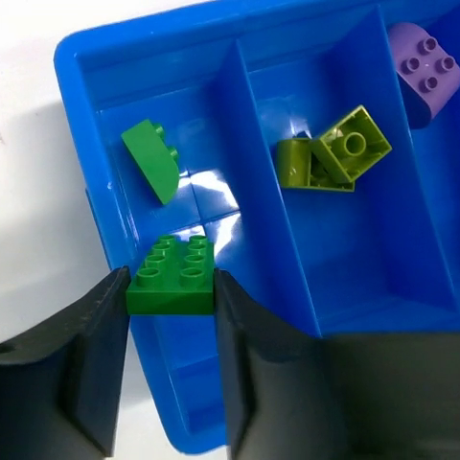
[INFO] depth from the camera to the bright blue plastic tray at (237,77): 207 mm
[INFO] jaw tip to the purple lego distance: 206 mm
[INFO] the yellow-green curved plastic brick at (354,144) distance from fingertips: 140 mm
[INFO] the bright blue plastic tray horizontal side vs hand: Right
